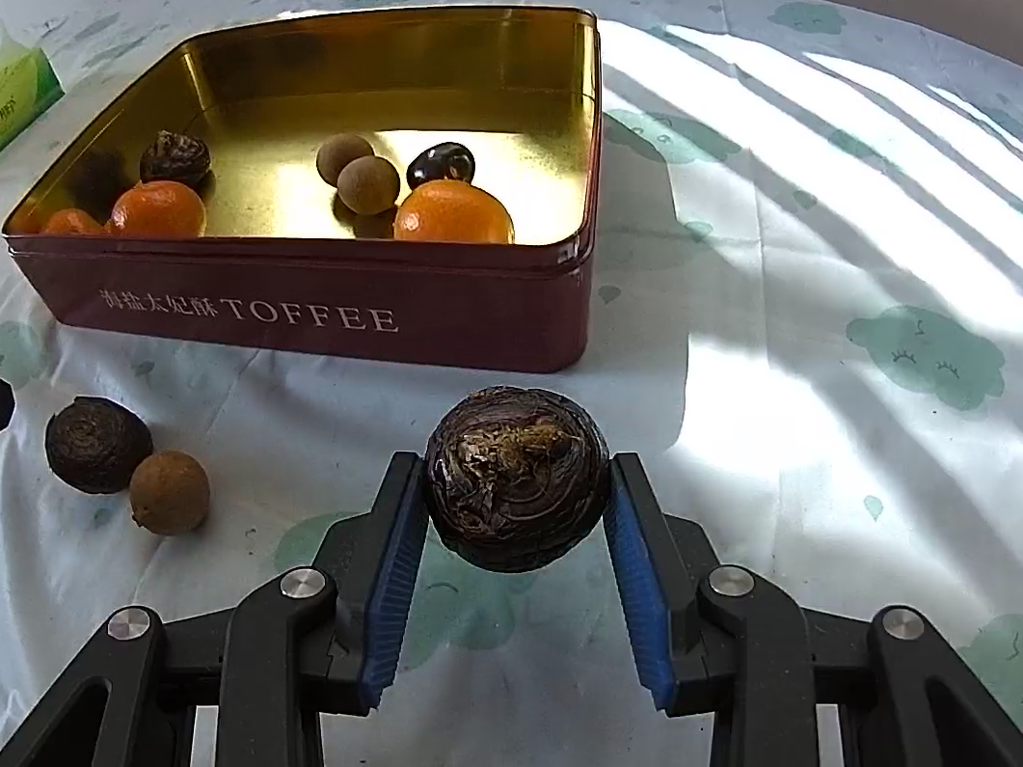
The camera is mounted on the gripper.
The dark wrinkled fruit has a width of 36 millimetres.
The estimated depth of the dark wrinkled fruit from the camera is 105 millimetres.
